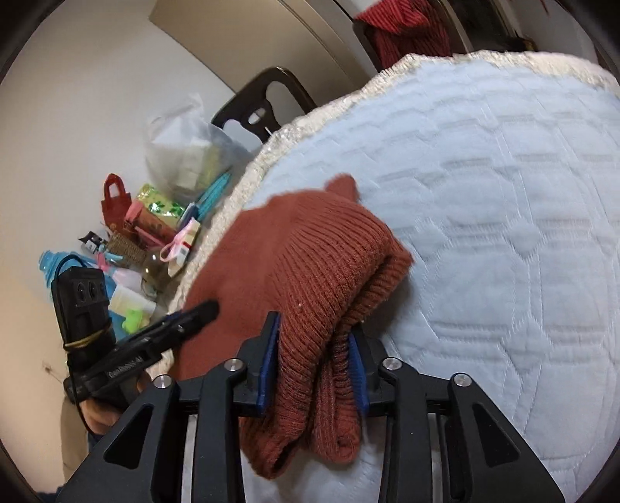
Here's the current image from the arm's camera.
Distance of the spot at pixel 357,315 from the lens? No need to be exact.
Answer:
Around 11 centimeters
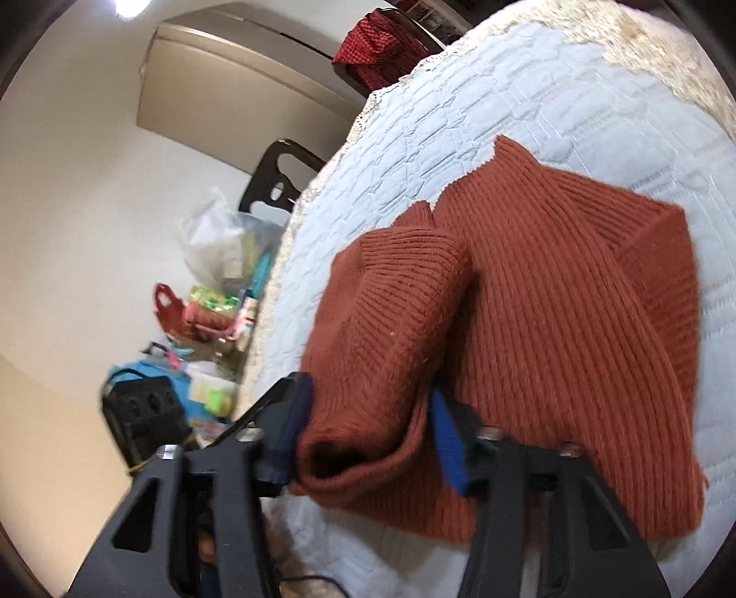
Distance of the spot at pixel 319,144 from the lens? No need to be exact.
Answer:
Around 107 centimeters
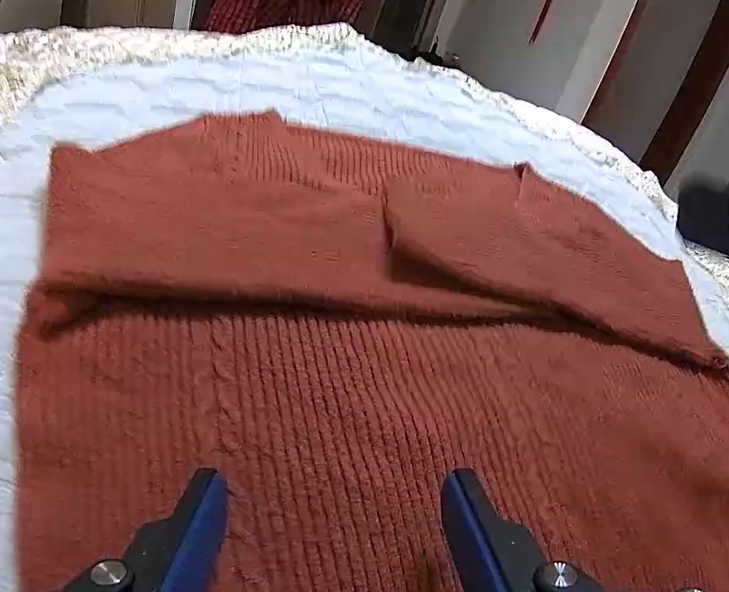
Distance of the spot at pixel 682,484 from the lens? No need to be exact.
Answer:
Around 17 centimeters
